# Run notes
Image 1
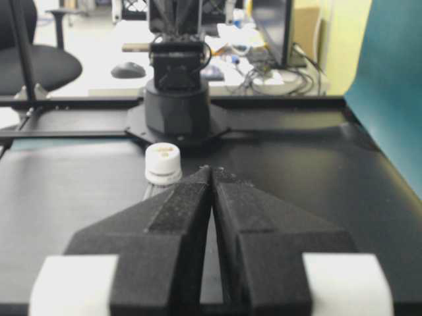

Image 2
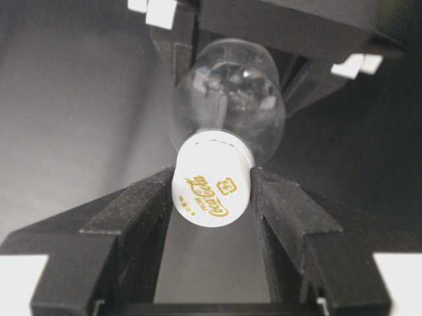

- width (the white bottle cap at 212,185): 0.028 m
